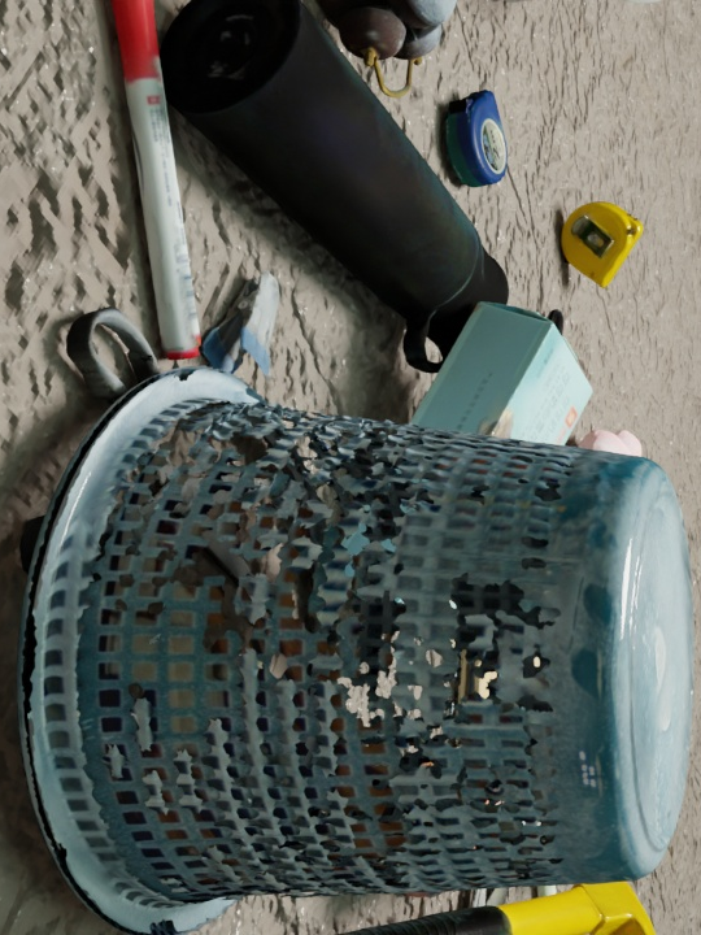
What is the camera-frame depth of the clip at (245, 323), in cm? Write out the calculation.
Opposite edges: (264, 272), (264, 373)
True span across the line of sight ≈ 4.5 cm
Span in pixels = 373 − 272 = 101 px
Focal length ≈ 1190 px
Depth = focal length × true span / span in pixels = 1190 × 4.5 / 101 = 53.0 cm
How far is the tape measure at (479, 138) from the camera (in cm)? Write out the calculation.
Opposite edges: (469, 94), (486, 186)
True span across the line of sight ≈ 5.9 cm
Span in pixels = √((486 − 469)² + (186 − 94)²) = 94 px
Depth = focal length × true span / span in pixels = 1190 × 5.9 / 94 = 74.7 cm
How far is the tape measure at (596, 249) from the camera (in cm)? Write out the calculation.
Opposite edges: (616, 205), (574, 269)
True span across the line of sight ≈ 6.0 cm
Span in pixels = √((616 − 574)² + (269 − 205)²) = 77 px
Depth = focal length × true span / span in pixels = 1190 × 6.0 / 77 = 92.7 cm
